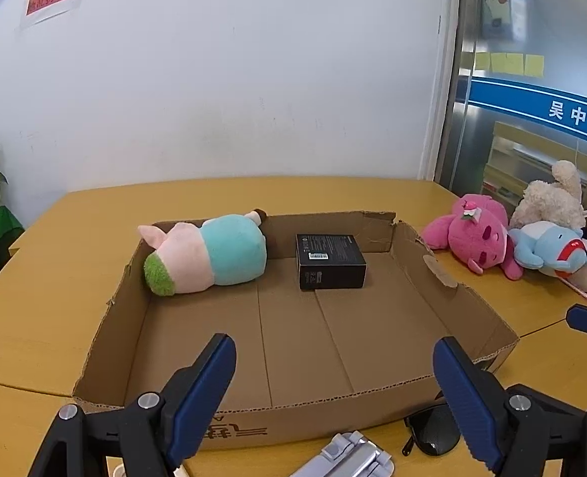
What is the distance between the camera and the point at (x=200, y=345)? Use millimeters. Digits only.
347
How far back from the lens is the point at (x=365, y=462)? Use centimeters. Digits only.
21
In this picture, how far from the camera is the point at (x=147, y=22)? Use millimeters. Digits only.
665
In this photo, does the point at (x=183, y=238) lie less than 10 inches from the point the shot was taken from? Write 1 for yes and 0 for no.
0
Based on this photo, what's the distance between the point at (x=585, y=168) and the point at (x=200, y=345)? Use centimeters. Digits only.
90
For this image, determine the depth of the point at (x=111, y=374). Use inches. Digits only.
10
